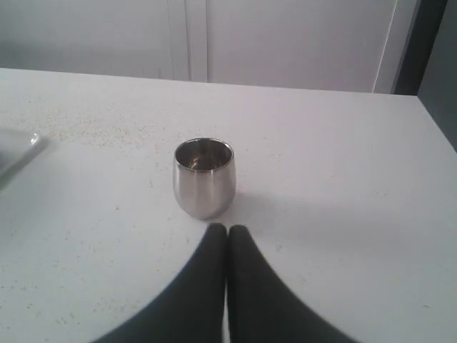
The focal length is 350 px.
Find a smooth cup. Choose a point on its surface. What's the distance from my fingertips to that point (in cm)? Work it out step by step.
Where the fingertips would meet: pixel (226, 249), depth ≈ 12.0 cm
Smooth cup: pixel (203, 177), depth ≈ 38.6 cm
Forward = object depth - fingertip depth = 38.6 - 12.0 = 26.6 cm
Right of the fingertips ≈ -2.6 cm
Down from the fingertips ≈ -0.8 cm
Total distance = sqrt(forward^2 + right^2 + down^2) = sqrt(26.6^2 + (-2.6)^2 + (-0.8)^2) = 26.7 cm
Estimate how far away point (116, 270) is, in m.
0.366
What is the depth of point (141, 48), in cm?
114.9
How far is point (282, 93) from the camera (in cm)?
72.0
